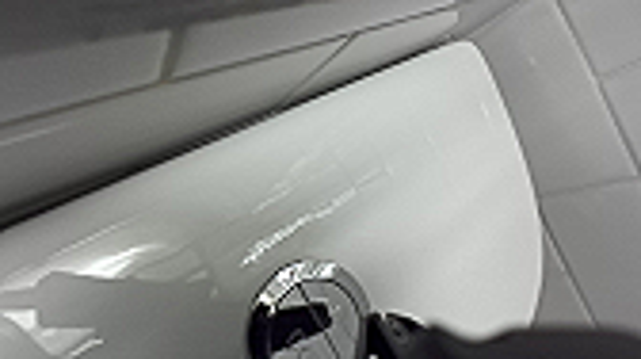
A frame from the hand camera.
pixel column 520, row 169 camera depth ... 25.9 centimeters
range to pixel column 505, row 189 ... 24.2 centimeters
pixel column 532, row 40 depth ... 27.4 centimeters
